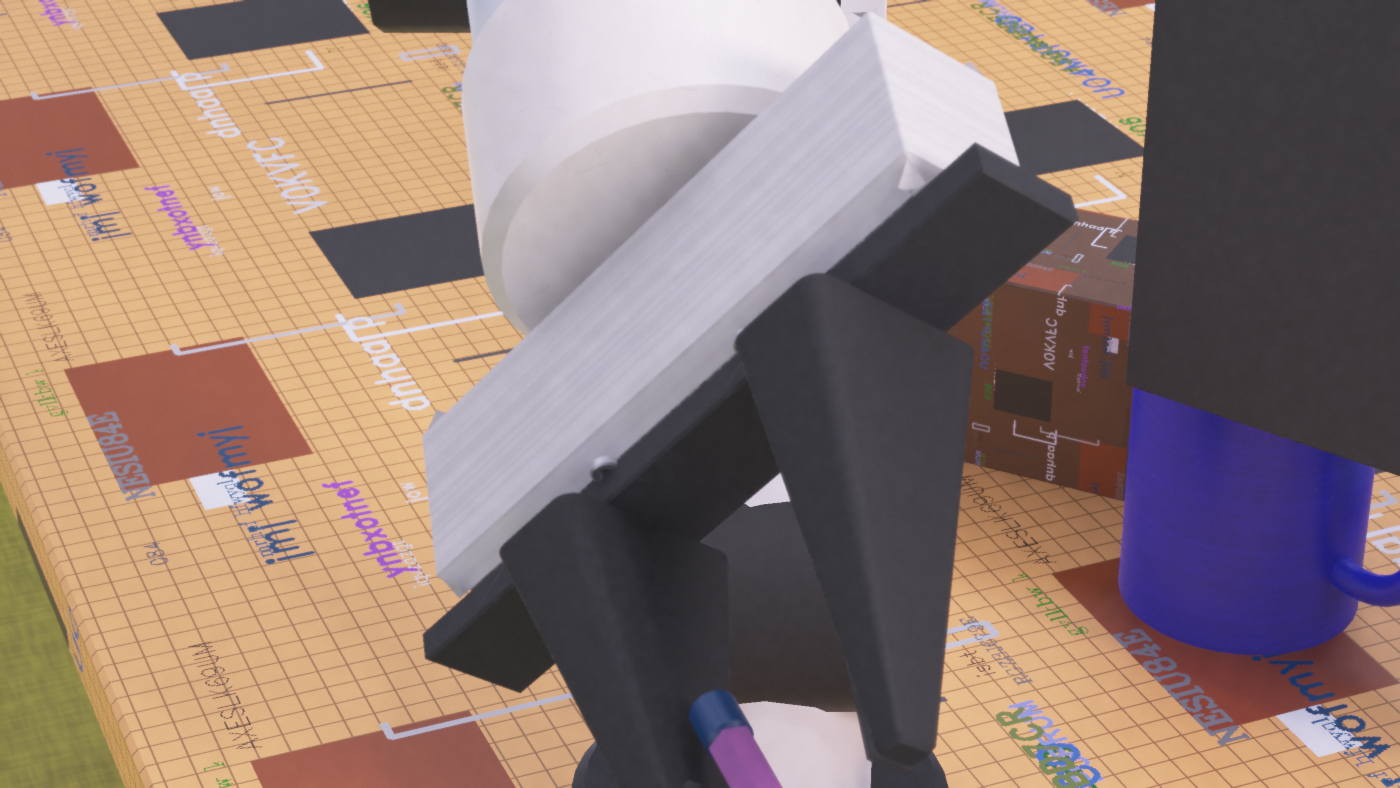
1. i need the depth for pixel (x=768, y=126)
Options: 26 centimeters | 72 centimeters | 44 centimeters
44 centimeters
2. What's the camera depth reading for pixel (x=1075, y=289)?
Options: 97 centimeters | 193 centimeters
97 centimeters
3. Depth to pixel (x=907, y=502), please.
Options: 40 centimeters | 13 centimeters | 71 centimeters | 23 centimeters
40 centimeters
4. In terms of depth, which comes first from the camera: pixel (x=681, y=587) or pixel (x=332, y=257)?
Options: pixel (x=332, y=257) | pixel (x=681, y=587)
pixel (x=681, y=587)
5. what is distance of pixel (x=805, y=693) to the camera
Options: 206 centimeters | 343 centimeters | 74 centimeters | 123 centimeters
74 centimeters
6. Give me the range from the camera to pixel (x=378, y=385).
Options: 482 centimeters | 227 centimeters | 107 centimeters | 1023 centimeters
107 centimeters
